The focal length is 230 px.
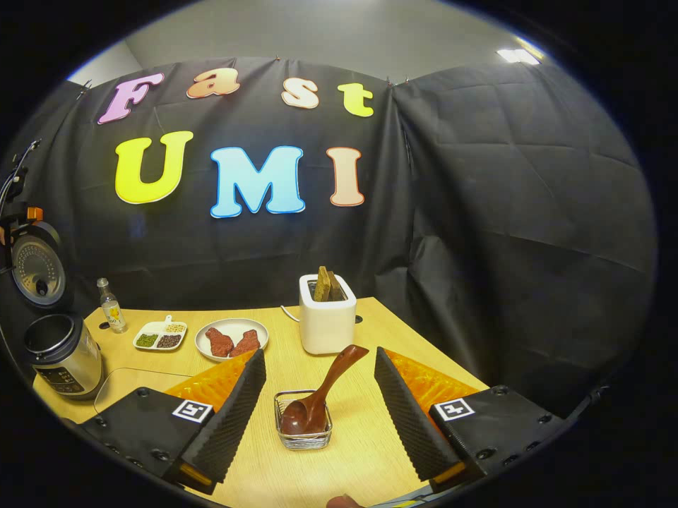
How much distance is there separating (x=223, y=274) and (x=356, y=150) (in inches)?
33.72

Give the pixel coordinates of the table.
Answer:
(360, 451)

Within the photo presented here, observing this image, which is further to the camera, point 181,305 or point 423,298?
point 423,298

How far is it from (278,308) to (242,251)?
0.289 meters

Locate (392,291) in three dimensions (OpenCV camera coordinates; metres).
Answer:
(0.264, 0.204, 1.071)

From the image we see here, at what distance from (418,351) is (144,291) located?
99.9cm

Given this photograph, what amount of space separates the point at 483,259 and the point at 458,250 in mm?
131

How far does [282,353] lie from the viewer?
1.641ft

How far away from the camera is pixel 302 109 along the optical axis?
32.37 inches

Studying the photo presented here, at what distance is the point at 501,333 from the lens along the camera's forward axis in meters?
0.660

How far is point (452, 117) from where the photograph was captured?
0.741 m

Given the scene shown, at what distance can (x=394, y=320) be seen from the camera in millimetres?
689

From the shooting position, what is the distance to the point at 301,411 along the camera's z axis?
0.257m

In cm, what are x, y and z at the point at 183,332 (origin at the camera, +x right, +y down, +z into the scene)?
(-45.1, 26.3, 50.6)

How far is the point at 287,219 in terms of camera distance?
2.872ft

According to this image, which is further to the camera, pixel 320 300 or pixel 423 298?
pixel 423 298

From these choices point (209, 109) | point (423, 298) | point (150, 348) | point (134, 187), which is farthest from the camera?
point (423, 298)

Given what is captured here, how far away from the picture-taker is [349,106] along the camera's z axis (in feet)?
3.026
